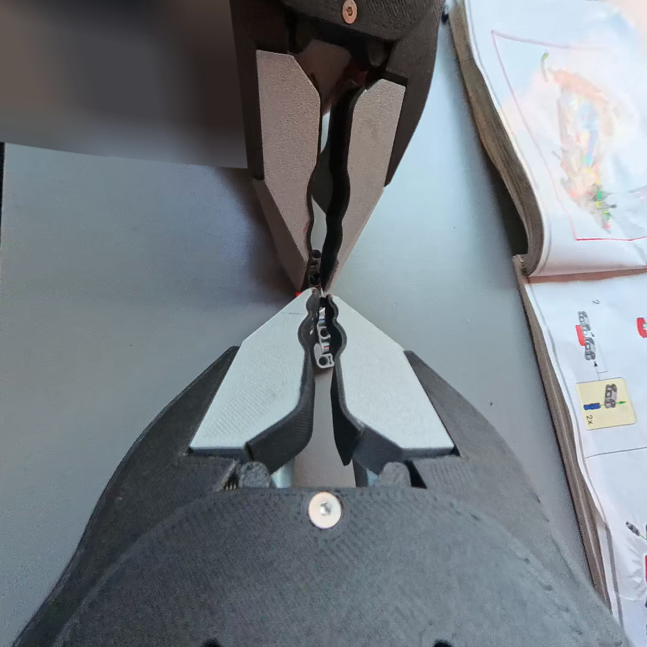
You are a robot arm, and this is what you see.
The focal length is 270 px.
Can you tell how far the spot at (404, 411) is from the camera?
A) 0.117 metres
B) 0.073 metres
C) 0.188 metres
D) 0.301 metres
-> B
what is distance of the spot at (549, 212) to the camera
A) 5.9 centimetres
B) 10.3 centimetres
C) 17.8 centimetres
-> C
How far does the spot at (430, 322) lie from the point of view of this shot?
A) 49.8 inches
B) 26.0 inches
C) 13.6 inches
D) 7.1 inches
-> D
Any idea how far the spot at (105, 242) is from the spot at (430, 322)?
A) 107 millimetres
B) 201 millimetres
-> B
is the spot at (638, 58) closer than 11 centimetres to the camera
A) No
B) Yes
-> A
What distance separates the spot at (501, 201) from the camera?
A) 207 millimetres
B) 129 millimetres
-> A
